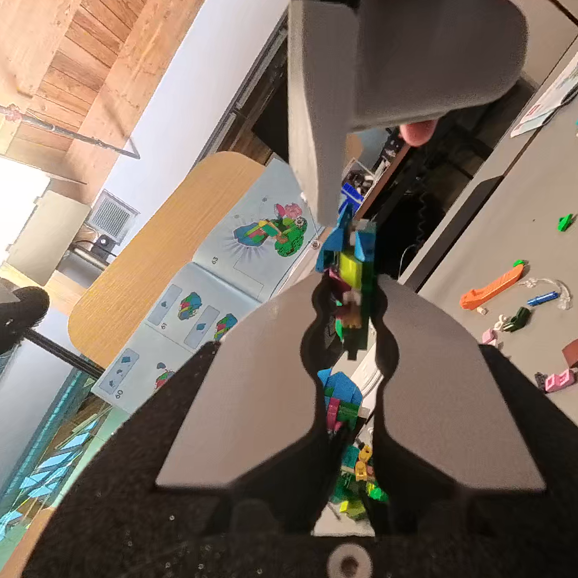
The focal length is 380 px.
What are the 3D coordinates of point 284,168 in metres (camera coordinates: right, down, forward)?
(-0.002, -0.174, 0.566)

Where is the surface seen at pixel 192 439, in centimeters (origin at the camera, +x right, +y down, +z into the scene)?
(-1.7, 2.8, 7.3)

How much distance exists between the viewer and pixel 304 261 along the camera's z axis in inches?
19.12

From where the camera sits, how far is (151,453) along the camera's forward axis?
7.1 cm

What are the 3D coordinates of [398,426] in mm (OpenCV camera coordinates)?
(22, 27, 70)

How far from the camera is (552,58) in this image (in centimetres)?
346.6

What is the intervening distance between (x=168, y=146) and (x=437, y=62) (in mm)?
4338

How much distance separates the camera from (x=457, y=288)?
41.9 centimetres

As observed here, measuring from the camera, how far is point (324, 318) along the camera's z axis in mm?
124

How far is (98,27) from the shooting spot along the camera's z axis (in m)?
3.54

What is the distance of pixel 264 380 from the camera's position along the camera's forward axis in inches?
3.31

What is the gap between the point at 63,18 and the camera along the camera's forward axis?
273.7cm

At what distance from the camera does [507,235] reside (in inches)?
15.01
